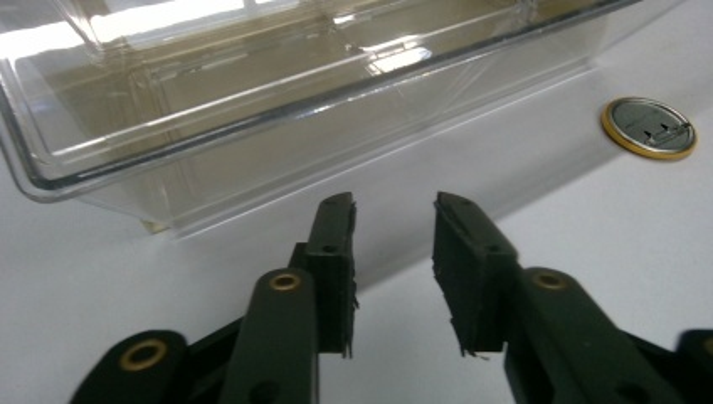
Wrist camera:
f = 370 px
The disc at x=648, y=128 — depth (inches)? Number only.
7

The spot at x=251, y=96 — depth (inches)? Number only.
8

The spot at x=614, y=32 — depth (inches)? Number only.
10

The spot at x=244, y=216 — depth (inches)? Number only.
6

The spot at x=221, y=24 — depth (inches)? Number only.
9

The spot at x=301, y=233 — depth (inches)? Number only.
6

